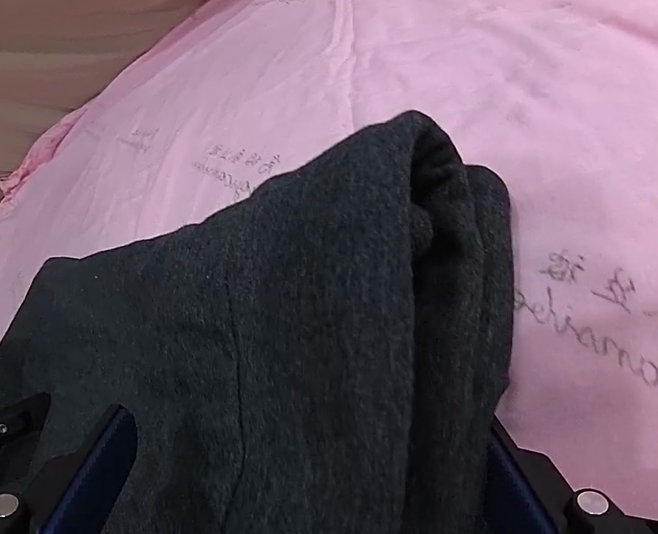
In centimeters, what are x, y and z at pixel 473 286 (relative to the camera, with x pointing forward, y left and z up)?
(11.1, -3.6, -0.5)

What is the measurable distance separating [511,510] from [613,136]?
12.1 centimetres

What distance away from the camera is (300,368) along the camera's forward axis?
0.356 ft

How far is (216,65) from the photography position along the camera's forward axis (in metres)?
0.438

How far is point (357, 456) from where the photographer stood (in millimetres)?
91

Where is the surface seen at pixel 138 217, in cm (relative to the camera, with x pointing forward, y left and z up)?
(30.6, 13.5, 3.6)

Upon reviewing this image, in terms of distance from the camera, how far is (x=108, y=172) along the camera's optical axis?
0.443 meters

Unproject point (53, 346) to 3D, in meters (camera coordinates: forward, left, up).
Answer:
(0.205, 0.143, -0.040)

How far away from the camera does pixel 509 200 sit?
0.445 ft

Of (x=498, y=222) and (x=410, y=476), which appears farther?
(x=498, y=222)

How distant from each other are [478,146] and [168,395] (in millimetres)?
141

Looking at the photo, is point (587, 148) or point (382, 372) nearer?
point (382, 372)

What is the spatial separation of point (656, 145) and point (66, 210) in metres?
0.552

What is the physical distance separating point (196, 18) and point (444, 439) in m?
0.663

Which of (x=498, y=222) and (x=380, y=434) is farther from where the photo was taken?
(x=498, y=222)

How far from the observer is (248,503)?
104mm

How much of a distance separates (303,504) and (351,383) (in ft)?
0.099

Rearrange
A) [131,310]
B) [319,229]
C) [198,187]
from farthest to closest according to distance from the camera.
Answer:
1. [198,187]
2. [131,310]
3. [319,229]

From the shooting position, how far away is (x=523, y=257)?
12.6cm

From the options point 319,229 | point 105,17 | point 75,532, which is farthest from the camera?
point 105,17

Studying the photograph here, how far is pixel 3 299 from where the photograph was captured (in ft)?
1.463

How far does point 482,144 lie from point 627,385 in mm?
104

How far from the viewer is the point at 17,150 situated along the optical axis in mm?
827
